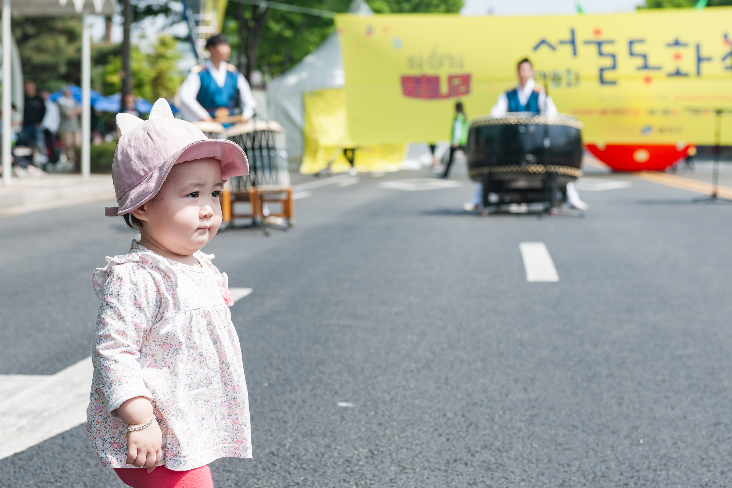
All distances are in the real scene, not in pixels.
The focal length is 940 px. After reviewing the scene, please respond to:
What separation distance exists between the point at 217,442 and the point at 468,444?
1346 mm

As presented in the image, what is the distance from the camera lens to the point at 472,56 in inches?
844

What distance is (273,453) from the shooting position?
3098 mm

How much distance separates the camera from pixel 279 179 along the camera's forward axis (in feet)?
33.1

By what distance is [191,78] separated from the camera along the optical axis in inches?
371

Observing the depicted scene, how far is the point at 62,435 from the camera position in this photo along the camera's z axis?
3.26 metres

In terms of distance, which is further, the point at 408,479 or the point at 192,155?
the point at 408,479

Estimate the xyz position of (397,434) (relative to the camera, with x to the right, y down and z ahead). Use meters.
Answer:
(0.11, 0.67, 3.31)

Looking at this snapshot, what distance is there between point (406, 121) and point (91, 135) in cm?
1302

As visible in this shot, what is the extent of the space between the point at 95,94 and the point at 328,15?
13.6 m

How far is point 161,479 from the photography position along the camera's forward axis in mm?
1988

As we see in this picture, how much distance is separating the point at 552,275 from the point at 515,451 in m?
4.02

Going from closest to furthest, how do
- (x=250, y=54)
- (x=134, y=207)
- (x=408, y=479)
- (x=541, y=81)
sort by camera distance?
(x=134, y=207) → (x=408, y=479) → (x=541, y=81) → (x=250, y=54)

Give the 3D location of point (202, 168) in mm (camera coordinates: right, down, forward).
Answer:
(-348, -160, 2008)

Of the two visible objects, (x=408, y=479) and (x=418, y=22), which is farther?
(x=418, y=22)

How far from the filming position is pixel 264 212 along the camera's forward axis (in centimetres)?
1050

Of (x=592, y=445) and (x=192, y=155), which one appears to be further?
(x=592, y=445)

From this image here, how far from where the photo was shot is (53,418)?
347 centimetres

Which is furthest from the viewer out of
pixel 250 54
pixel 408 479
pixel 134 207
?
pixel 250 54

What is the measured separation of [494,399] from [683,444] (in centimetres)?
81

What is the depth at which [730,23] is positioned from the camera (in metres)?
21.6

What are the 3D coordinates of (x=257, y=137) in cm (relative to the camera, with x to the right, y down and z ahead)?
(-112, -111, 978)

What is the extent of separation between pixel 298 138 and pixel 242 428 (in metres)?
25.4
